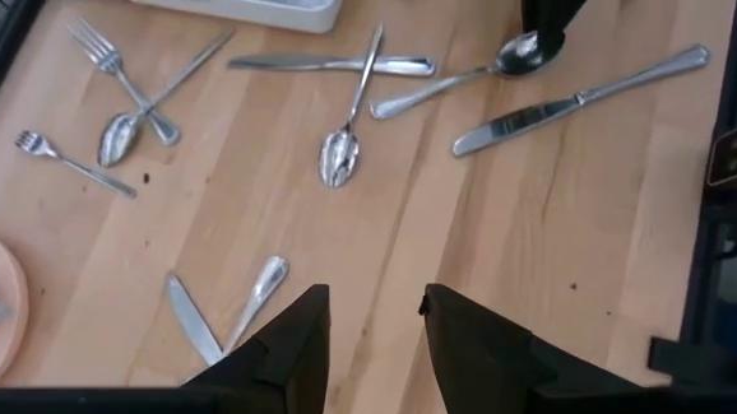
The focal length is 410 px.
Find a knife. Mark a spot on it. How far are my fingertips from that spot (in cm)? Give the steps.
Where the fingertips would meet: at (374, 305), depth ≈ 11.0 cm
Knife: at (524, 120), depth ≈ 36.8 cm
Ahead = object depth - fingertip depth = 36.8 - 11.0 = 25.8 cm
Right of the fingertips ≈ 15.9 cm
Down from the fingertips ≈ -12.0 cm
Distance = √(ahead² + right² + down²) = √(25.8² + 15.9² + (-12.0)²) = 32.6 cm
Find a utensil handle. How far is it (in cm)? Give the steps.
Pixel: (691, 59)
Edges: (578, 96), (709, 53)
Size in the image = √((709 - 578)² + (96 - 53)²) = 138 px
Physical size ≈ 11.4 cm
Depth = focal length · physical size / size in the image = 410 · 11.4 / 138 = 33.9 cm
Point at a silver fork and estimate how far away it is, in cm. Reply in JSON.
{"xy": [101, 51], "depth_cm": 46.6}
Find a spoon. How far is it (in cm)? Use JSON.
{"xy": [339, 147], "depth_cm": 38.7}
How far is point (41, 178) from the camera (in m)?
0.44
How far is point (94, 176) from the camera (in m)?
0.43
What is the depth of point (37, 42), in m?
0.49
